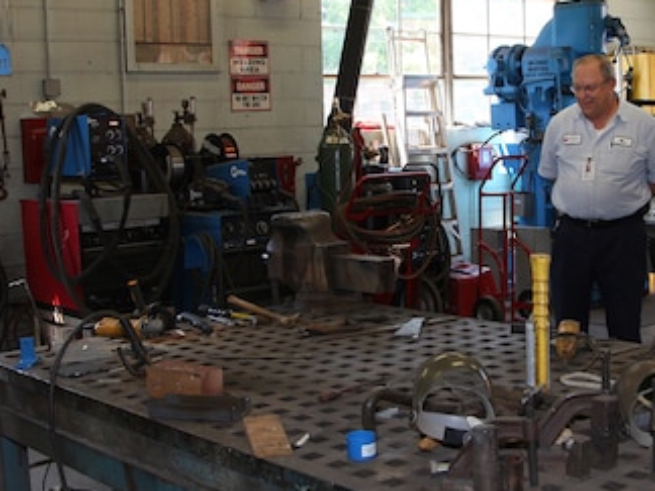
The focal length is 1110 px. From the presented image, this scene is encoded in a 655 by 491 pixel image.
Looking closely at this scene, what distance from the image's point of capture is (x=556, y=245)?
14.6 ft

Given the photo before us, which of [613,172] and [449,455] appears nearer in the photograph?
[449,455]

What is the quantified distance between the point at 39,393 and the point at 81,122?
293cm

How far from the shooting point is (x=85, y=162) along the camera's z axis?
18.2 ft

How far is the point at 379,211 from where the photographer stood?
18.4ft

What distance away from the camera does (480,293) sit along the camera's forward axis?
615cm

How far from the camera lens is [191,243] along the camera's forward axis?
19.2 ft

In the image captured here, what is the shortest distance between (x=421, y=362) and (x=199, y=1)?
427 cm

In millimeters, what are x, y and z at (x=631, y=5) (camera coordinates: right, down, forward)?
(2586, -2047, 9279)

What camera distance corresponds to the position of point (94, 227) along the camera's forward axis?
5.62 m

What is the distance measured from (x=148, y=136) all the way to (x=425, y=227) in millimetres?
1538

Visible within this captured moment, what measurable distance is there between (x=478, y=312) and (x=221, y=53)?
2.21 m

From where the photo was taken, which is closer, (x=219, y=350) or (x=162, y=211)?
(x=219, y=350)

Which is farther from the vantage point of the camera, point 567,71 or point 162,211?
point 567,71

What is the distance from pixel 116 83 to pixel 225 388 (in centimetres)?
399

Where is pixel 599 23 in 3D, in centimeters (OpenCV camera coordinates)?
(177, -145, 711)

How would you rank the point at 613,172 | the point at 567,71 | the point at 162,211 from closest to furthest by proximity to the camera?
the point at 613,172, the point at 162,211, the point at 567,71

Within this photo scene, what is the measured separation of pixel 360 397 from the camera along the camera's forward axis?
2.47 m

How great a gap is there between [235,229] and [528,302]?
160 centimetres

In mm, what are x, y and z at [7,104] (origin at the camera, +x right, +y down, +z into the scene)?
(-1628, -724, 5852)

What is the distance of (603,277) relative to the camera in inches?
170

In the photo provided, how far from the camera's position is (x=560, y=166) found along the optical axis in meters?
4.42

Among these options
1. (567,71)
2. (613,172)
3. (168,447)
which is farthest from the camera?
(567,71)
